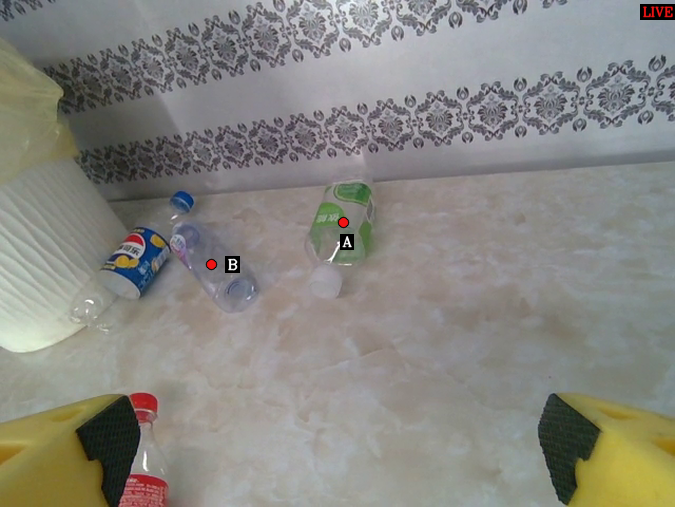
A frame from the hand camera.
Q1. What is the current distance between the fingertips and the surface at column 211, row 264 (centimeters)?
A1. 40.3 centimetres

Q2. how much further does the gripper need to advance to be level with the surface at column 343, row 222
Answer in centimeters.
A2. 33.7 centimetres

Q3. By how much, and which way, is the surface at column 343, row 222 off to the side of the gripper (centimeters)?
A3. 0.7 centimetres right

